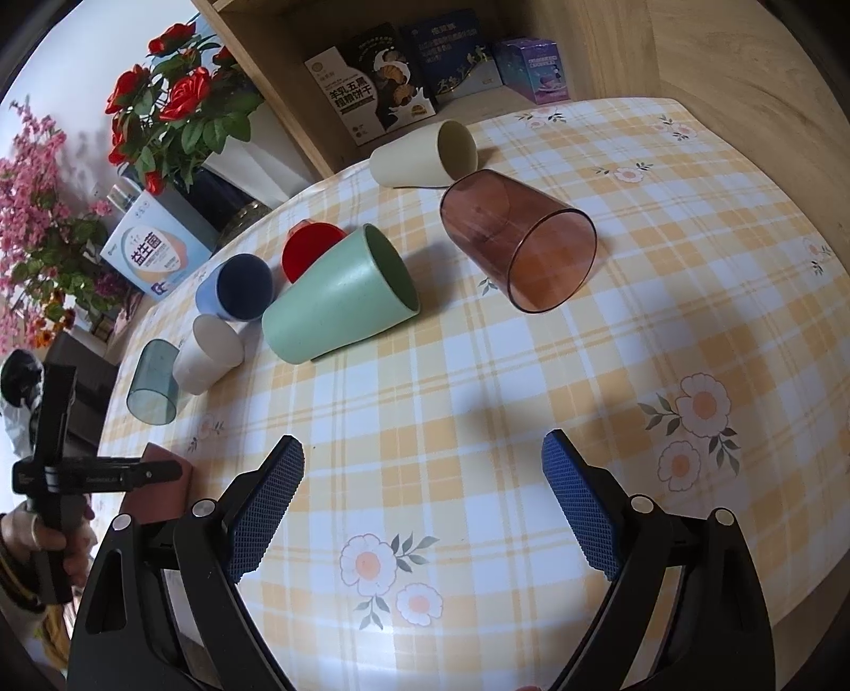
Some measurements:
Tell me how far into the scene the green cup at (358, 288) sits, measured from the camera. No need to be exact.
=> 8 inches.
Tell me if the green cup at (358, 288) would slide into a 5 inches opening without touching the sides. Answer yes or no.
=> yes
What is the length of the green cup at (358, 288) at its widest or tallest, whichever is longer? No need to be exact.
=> close to 5 inches
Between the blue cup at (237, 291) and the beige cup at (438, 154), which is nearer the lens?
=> The nearer one is the beige cup.
